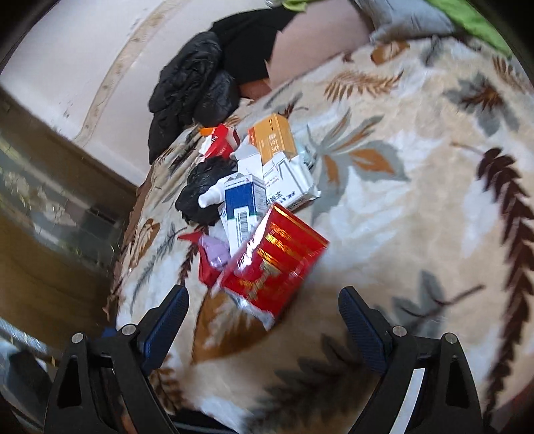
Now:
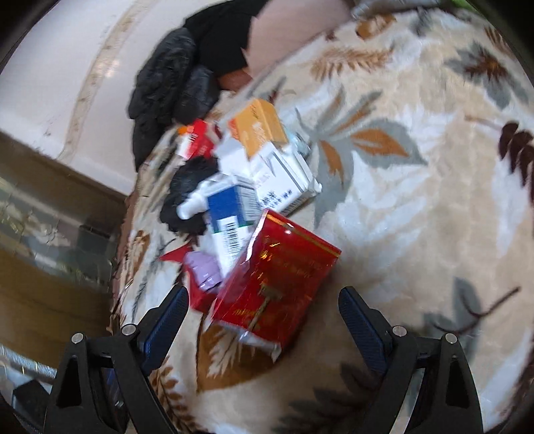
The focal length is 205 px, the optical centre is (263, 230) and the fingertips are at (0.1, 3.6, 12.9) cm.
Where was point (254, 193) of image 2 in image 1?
[264, 191]
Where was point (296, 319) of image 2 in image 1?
[288, 293]
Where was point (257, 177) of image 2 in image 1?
[268, 179]
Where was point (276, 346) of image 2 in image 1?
[269, 316]
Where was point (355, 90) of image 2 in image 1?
[359, 113]
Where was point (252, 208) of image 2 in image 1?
[261, 203]
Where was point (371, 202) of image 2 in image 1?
[358, 207]
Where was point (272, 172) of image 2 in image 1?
[281, 176]
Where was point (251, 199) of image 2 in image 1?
[261, 196]
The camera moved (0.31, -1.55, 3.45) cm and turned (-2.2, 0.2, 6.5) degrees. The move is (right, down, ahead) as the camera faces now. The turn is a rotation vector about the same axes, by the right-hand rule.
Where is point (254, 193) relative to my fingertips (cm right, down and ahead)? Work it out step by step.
Match in image 1: (264, 191)
Lens distortion: small
Corrected for the turn = (264, 191) rotated by (2.2, -0.2, -6.5) degrees = (258, 183)
Parallax in y = 183 - 193 = -10 px
Pixels from centre = 183 - 230 = -47 px
Depth = (focal length · move down - pixels from centre · move ahead) / parallax = (205 · (-1.55) - (-47) · 3.45) / (-10) = (-317.75 - (-162.15)) / (-10) = -155.6 / (-10) = 15.6 cm
Right of the camera = (x - centre x) · depth / focal length = (254 - 263) · 15.6 / 205 = -0.7 cm
Down from the camera = (y - centre y) · depth / focal length = (193 - 230) · 15.6 / 205 = -2.8 cm
Offset = (right, down, depth) - fingertips = (-0.7, -2.8, 15.6) - (0.1, 3.6, 12.9) = (-0.8, -6.4, 2.7) cm
Between the fingers? no
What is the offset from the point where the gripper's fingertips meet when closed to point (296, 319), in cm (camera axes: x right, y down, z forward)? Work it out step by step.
Match in image 1: (288, 293)
Lens distortion: too large to triangulate
Depth ≈ 11.6 cm
Right of the camera ≈ 2.0 cm
Down from the camera ≈ 5.5 cm
Offset = (right, down, depth) - fingertips = (2.0, 5.5, 11.6) - (0.1, 3.6, 12.9) = (1.9, 1.9, -1.3) cm
Between the fingers? maybe
